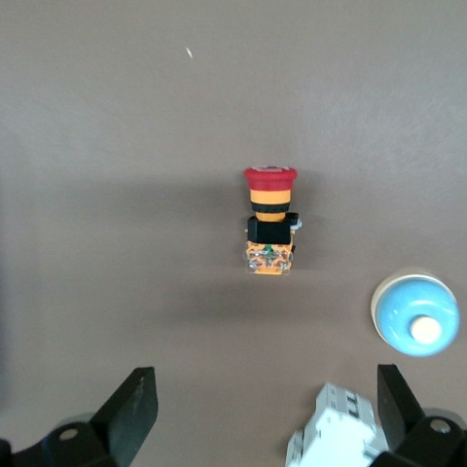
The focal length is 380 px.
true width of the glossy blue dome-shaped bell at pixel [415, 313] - 6.2 cm
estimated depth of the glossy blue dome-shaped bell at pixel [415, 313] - 26.6 cm
